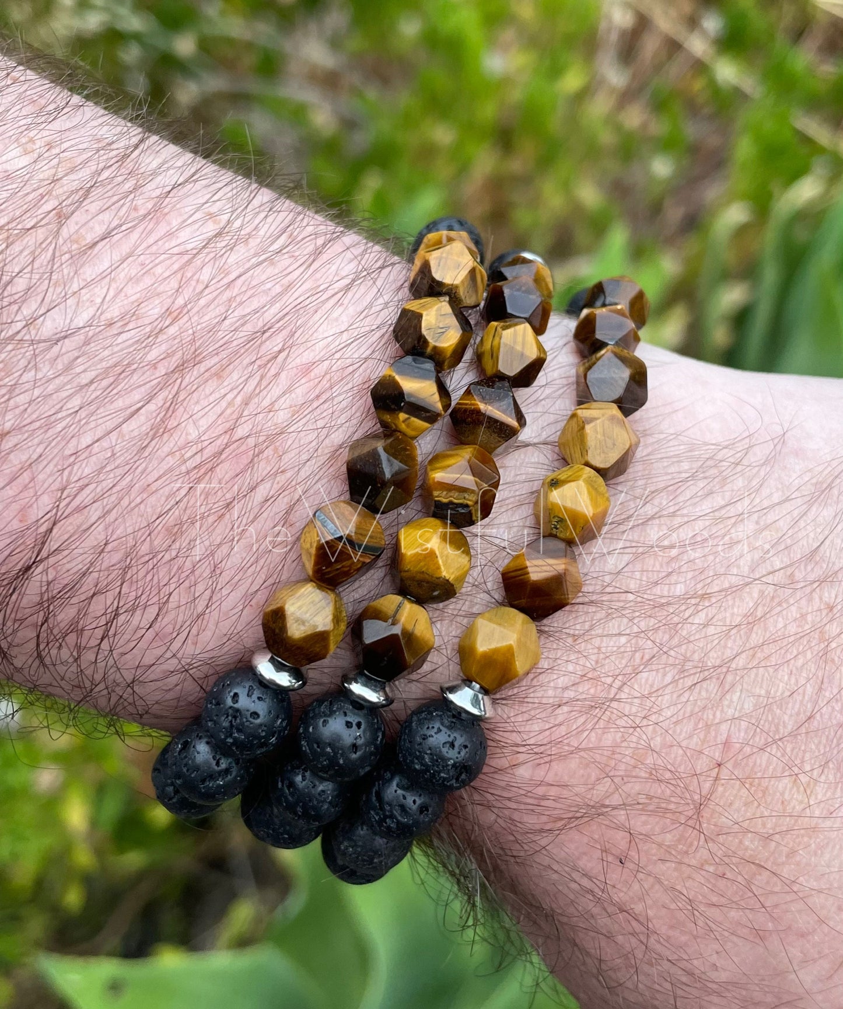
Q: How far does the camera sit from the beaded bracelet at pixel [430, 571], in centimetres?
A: Roughly 14.4 centimeters.
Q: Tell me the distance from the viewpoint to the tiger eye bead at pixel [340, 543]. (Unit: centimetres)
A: Its depth is about 14.2 centimeters.
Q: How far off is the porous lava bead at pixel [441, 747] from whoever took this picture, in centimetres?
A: 14.1 centimeters, roughly.
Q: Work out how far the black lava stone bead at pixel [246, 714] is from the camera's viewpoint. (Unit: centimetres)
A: The depth is 14.1 centimeters.
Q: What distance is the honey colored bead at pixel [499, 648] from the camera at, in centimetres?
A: Roughly 14.4 centimeters.
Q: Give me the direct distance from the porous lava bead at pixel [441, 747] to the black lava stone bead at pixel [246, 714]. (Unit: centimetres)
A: It comes to 2.2 centimeters.
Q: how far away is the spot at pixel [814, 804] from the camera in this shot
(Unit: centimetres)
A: 14.6 centimeters.
